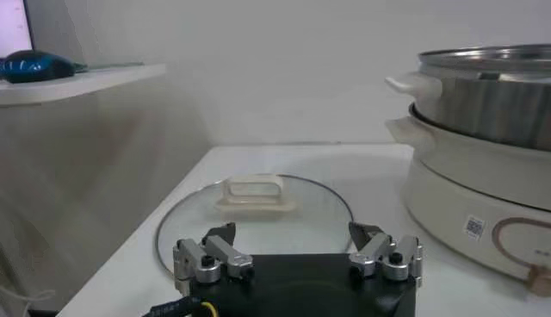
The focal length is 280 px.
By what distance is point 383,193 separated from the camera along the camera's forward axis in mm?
473

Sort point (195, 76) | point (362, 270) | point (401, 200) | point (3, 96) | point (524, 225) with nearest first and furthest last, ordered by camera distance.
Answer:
point (362, 270) < point (524, 225) < point (3, 96) < point (401, 200) < point (195, 76)

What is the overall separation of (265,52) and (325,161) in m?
0.28

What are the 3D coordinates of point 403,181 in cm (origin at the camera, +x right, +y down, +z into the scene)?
(22.5, 3.6, 50.8)

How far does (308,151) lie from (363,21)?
30.1cm

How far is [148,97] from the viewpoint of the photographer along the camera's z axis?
27.34 inches

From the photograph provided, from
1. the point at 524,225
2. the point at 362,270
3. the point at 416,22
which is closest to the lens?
the point at 362,270

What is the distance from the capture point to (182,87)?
67.8 centimetres

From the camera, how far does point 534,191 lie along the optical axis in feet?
0.82

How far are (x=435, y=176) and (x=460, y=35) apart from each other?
0.42 m

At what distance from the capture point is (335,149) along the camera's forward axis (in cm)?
66.5

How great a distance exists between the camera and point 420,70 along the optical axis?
0.34m

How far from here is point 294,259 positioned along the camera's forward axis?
16.3 centimetres

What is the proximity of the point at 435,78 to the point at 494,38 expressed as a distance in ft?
1.41

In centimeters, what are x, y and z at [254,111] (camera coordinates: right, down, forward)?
(-5.8, -12.0, 68.7)

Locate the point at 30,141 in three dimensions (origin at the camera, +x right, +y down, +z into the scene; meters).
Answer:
(-0.679, -0.053, 0.767)

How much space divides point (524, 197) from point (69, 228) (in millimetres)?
1091

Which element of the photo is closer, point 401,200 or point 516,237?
point 516,237

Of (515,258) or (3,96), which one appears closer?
(515,258)

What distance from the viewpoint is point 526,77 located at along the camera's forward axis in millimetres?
227

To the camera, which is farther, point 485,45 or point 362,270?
point 485,45

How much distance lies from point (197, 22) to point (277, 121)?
0.28 m

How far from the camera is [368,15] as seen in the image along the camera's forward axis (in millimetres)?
585
